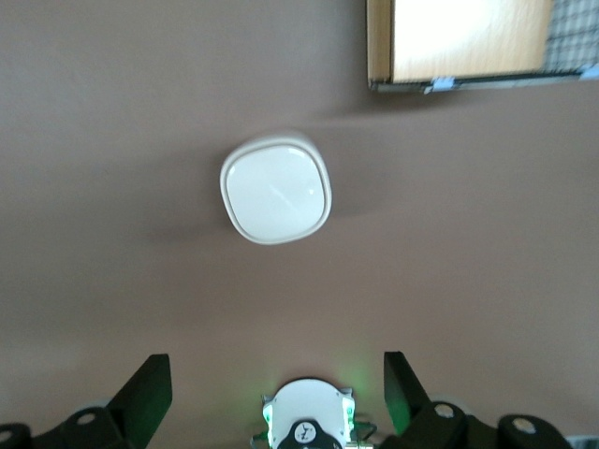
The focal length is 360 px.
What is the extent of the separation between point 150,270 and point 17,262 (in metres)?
0.238

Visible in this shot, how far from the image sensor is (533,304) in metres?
0.669

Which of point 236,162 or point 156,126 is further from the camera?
point 156,126

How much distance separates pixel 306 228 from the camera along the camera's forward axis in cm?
46.5

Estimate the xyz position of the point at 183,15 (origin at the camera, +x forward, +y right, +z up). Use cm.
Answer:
(50.2, -16.8, 29.5)

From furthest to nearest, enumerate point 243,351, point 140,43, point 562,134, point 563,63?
point 243,351 → point 562,134 → point 140,43 → point 563,63

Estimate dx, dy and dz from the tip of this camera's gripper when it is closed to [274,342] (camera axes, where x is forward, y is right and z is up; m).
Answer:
(0.545, -0.047, -0.176)

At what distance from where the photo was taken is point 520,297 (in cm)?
66.4

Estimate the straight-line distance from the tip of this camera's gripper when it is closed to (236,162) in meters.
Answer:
0.319

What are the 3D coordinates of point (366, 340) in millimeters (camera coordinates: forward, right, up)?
(698, 121, -223)

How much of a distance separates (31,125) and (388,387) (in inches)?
25.93

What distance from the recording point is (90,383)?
74.0cm

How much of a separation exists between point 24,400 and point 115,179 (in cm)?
55.5

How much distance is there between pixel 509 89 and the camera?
535mm

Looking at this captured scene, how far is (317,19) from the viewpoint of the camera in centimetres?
50.3

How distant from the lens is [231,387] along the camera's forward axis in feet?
2.433

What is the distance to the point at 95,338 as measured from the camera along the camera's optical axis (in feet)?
2.289

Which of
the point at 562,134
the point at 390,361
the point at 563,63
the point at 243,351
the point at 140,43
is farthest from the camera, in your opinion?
the point at 243,351

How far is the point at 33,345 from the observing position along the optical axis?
0.704m

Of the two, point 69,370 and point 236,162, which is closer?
point 236,162

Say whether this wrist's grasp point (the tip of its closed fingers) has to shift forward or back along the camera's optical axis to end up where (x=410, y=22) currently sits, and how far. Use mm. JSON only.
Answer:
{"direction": "forward", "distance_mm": 221}

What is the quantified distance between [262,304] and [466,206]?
398 mm

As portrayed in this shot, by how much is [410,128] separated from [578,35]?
0.792 ft

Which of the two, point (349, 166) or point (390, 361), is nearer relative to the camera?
point (390, 361)

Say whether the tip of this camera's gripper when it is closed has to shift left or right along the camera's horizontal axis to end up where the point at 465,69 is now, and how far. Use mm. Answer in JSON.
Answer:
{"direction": "right", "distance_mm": 187}

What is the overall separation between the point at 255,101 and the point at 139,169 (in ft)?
0.719

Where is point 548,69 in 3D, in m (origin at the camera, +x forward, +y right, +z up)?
(0.379, 0.260, 0.165)
